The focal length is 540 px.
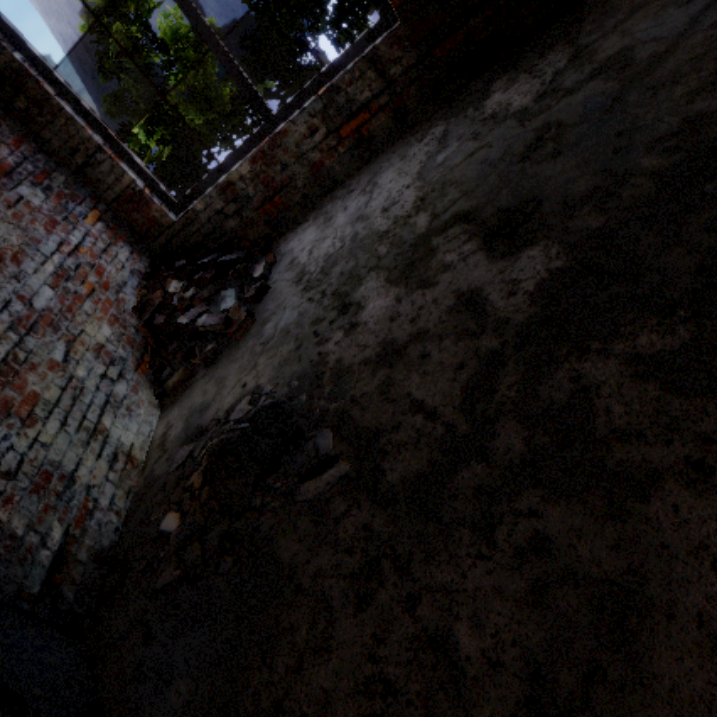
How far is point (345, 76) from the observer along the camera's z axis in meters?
4.85

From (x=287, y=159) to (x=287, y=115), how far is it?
0.35 meters

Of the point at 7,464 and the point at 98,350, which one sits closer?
the point at 7,464

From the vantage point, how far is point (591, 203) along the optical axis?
2623 millimetres

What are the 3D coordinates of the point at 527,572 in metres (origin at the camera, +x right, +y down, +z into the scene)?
(0.49, 0.63, 1.51)

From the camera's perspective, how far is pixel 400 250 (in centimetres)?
355

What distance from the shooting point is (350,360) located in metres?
3.00

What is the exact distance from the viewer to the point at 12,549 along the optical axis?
8.79ft

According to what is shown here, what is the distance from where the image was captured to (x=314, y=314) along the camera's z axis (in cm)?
370

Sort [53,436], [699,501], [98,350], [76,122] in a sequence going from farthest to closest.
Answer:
1. [76,122]
2. [98,350]
3. [53,436]
4. [699,501]

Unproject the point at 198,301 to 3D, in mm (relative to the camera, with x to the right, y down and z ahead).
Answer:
(-1353, -451, 4626)

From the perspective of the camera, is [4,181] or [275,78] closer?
[4,181]

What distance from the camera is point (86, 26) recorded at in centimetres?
1923

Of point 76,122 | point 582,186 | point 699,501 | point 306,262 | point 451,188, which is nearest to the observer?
point 699,501

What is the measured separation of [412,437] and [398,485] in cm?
23

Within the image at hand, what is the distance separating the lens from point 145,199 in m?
5.29

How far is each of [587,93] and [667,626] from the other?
314 cm

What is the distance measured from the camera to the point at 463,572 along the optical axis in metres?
1.64

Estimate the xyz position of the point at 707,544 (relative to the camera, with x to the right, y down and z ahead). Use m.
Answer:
(0.86, 0.46, 1.30)

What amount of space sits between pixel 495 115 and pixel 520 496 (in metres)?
3.23

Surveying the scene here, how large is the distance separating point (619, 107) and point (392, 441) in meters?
2.21

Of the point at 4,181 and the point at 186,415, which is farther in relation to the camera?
the point at 4,181

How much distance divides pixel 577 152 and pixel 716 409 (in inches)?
75.2
